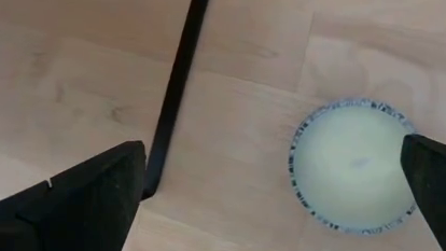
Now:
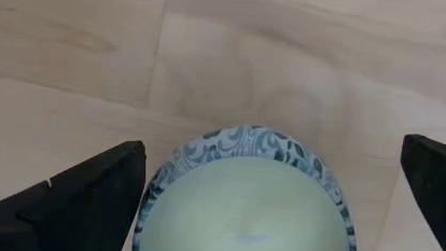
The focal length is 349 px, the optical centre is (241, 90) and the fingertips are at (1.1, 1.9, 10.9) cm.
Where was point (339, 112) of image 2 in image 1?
[428, 98]
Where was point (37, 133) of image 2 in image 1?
[231, 105]
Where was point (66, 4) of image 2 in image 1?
[252, 31]
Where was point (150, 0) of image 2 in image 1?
[301, 28]
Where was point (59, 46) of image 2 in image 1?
[247, 55]
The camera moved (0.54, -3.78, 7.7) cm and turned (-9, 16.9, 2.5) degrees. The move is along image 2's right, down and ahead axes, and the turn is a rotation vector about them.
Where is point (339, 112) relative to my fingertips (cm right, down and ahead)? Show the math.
In image 1: (428, 98)
Lens distortion: small
Without the rotation = (428, 98) rotated by (9, -16.9, -2.5) degrees = (311, 39)
Parallax in y = 39 - 112 = -73 px
Pixels from centre = 39 - 90 = -51 px
Depth = (focal length · move down - pixels from centre · move ahead) / parallax = (349 · (-3.78) - (-51) · 7.7) / (-73) = (-1319.22 - (-392.7)) / (-73) = -926.52 / (-73) = 12.7 cm
Right of the camera = (x - centre x) · depth / focal length = (339 - 241) · 12.7 / 349 = 3.6 cm
Down from the camera = (y - centre y) · depth / focal length = (112 - 90) · 12.7 / 349 = 0.8 cm
Offset = (right, down, depth) - fingertips = (3.6, 0.8, 12.7) - (1.1, 1.9, 10.9) = (2.5, -1.1, 1.8) cm
Is that point where the fingertips would close? no
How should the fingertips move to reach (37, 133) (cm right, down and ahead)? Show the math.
In image 1: (231, 105)
Lens distortion: small
Without the rotation = (231, 105) rotated by (9, -16.9, -2.5) degrees = (123, 52)
Parallax in x = 123 - 37 = 86 px
Pixels from centre = 123 - 241 = -118 px
Depth = (focal length · move right - pixels from centre · move ahead) / parallax = (349 · 0.54 - (-118) · 7.7) / 86 = (188.46 - (-908.6)) / 86 = 1097.06 / 86 = 12.8 cm
Right of the camera = (x - centre x) · depth / focal length = (37 - 241) · 12.8 / 349 = -7.5 cm
Down from the camera = (y - centre y) · depth / focal length = (133 - 90) · 12.8 / 349 = 1.6 cm
Offset = (right, down, depth) - fingertips = (-7.5, 1.6, 12.8) - (1.1, 1.9, 10.9) = (-8.6, -0.3, 1.9) cm
Is that point where the fingertips would close? no
